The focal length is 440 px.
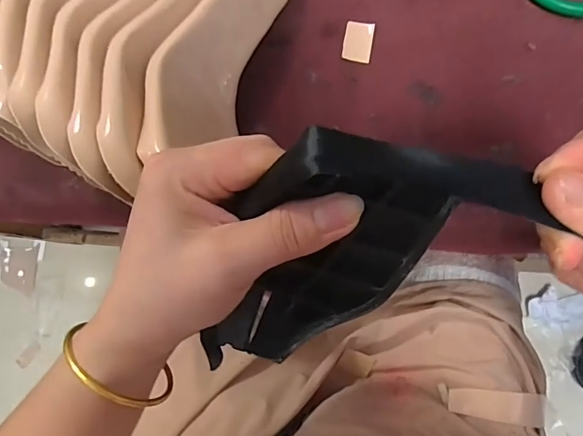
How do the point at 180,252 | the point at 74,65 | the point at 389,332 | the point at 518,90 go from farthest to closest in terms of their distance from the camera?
the point at 389,332 > the point at 518,90 > the point at 74,65 > the point at 180,252

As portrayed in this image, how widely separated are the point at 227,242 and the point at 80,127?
13.7 cm

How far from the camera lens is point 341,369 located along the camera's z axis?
393 mm

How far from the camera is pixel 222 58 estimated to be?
31.1 centimetres

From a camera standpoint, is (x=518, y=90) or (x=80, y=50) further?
(x=518, y=90)

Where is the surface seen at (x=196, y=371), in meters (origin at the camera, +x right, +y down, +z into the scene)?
(-0.081, 0.131, 0.378)

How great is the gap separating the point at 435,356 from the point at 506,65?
0.248 metres

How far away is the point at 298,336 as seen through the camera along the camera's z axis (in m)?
0.221

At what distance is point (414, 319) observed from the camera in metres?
0.387

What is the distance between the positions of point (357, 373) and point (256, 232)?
0.876 feet

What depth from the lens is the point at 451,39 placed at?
33.6 centimetres

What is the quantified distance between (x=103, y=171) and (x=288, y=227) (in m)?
0.129

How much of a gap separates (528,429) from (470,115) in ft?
0.885

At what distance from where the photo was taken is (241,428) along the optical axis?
1.164ft

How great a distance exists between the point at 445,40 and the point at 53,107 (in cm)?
27.4

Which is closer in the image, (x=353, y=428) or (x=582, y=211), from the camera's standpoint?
(x=582, y=211)

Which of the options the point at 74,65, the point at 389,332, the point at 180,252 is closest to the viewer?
the point at 180,252

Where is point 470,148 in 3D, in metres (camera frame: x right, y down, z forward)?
(0.133, -0.051, 0.325)

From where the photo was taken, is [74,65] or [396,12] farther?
[396,12]

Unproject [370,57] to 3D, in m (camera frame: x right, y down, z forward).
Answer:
(0.060, -0.122, 0.337)

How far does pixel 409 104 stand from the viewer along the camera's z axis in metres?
0.334

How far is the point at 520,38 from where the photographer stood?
32.9 centimetres

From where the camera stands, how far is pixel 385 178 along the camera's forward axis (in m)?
0.173
